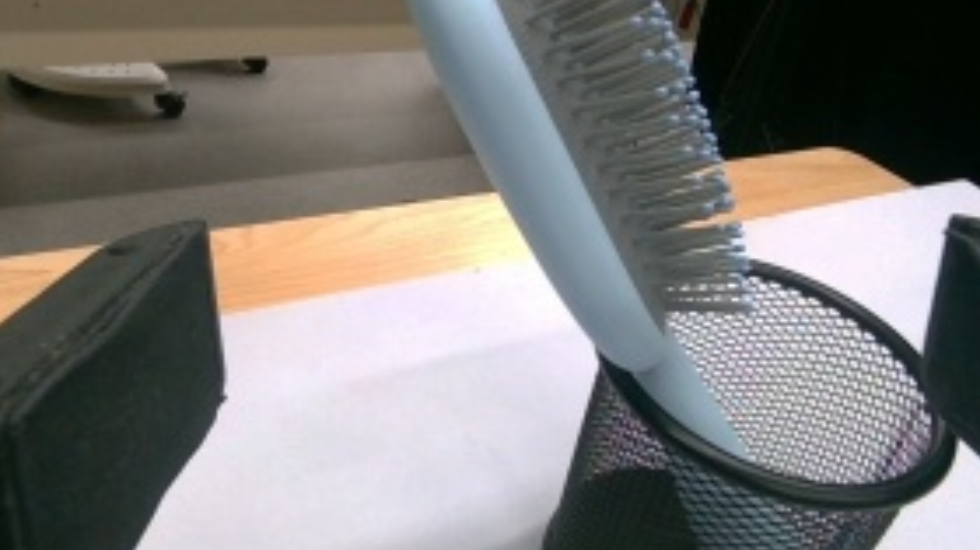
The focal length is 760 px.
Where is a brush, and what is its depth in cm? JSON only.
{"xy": [533, 1], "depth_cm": 12.6}
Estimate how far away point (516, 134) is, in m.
0.13
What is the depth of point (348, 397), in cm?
29.2
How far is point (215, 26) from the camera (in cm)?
128.7
